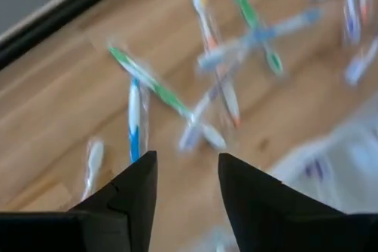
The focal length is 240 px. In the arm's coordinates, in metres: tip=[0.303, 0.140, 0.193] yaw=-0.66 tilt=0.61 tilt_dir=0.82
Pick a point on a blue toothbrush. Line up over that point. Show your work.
Blue toothbrush: pixel (134, 121)
Where the gripper would land: (165, 175)
Offset right in the image ≈ -0.038 m
Offset up in the image ≈ 0.062 m
Image right, in the arm's axes = (cos(yaw), sin(yaw)) = (cos(-0.66), sin(-0.66)) = (0.790, -0.613)
Image up, in the arm's axes = (-sin(yaw), cos(yaw)) = (0.613, 0.790)
Move = offset right × image right + offset up × image up = -0.038 × (0.790, -0.613) + 0.062 × (0.613, 0.790) = (0.008, 0.072) m
Target = tip + move = (0.303, 0.140) + (0.008, 0.072) = (0.311, 0.212) m
Distance to move = √(0.008² + 0.072²) = 0.072 m
Lined up already (within 0.02 m)? 0.072 ≥ 0.02, so no
